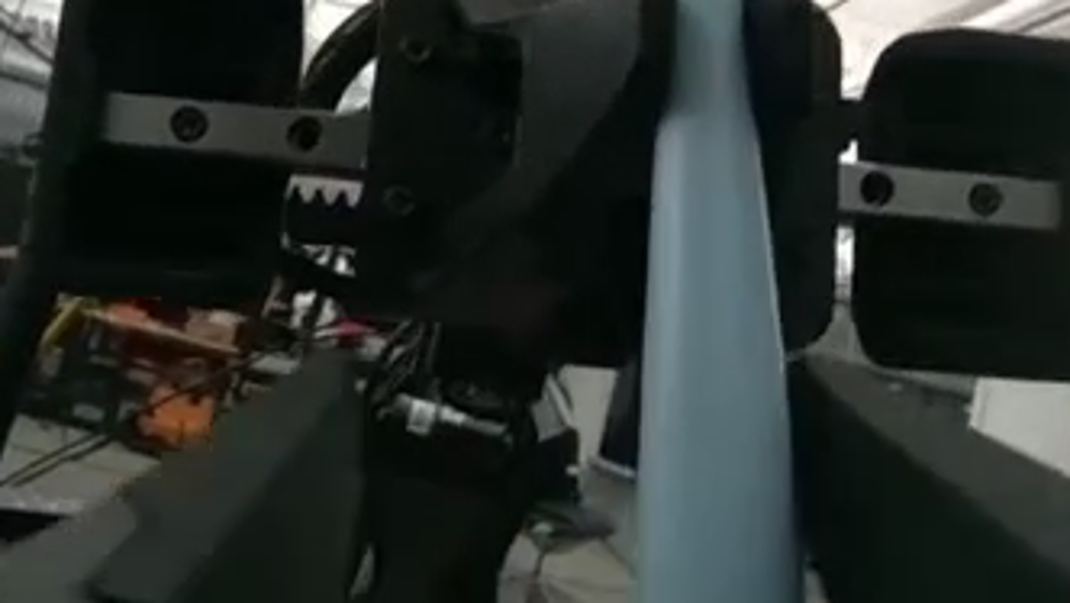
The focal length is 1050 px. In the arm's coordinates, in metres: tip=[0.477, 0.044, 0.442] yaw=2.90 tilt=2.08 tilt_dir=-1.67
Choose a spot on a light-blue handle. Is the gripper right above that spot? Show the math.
Light-blue handle: pixel (710, 369)
Where the gripper would land: (576, 398)
Error right in the picture ~ 0.010 m
Error up in the picture ~ -0.016 m, ignoring height (the point only appears above the landing spot because of the viewpoint)
Picture right, in the arm's axes = (cos(yaw), sin(yaw)) = (cos(2.90), sin(2.90)) = (-0.971, 0.239)
Picture up, in the arm's axes = (-sin(yaw), cos(yaw)) = (-0.239, -0.971)
Move = error right * picture right + error up * picture up = 0.010 * (-0.971, 0.239) + (-0.016) * (-0.239, -0.971) = (-0.006, 0.018) m
New position = tip + move = (0.477, 0.044) + (-0.006, 0.018) = (0.471, 0.062) m
Length of the move = sqrt((-0.006)**2 + 0.018**2) = 0.019 m
Lined up (within 0.02 m)? 0.019 < 0.02, so yes
